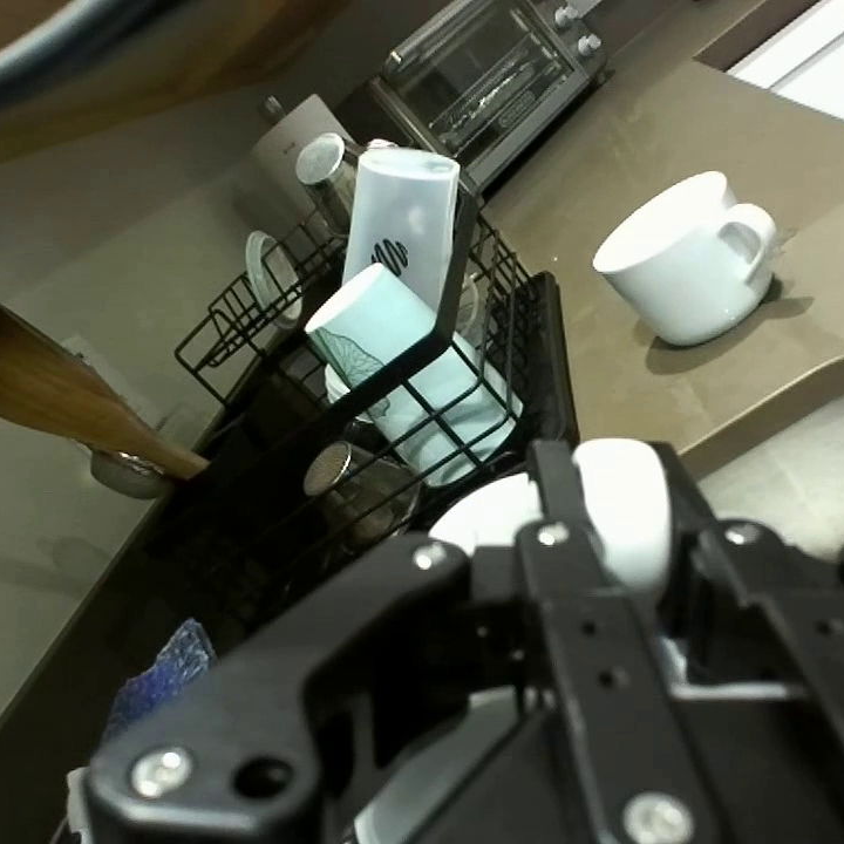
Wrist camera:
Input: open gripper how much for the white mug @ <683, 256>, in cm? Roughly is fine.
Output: 9 cm.
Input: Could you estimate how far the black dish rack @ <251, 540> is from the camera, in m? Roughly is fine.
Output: 0.60 m.
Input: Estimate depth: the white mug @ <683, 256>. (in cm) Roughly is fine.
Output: 48 cm.
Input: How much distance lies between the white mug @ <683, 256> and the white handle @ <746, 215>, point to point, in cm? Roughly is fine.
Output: 4 cm.
